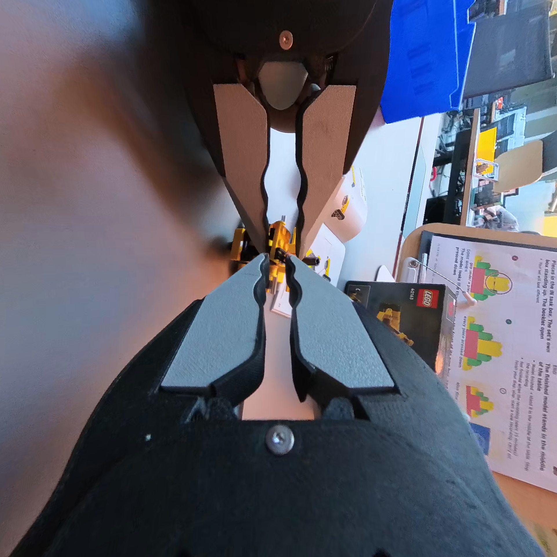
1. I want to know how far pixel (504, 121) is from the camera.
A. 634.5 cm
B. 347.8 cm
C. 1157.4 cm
B
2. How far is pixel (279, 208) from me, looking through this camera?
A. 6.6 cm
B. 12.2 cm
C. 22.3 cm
C
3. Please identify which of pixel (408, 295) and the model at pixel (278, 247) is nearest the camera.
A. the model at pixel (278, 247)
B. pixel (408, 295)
A
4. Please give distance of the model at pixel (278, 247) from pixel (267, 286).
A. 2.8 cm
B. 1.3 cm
A
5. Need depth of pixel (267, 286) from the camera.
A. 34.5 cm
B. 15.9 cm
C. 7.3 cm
B
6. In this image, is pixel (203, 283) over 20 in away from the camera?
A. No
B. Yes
A
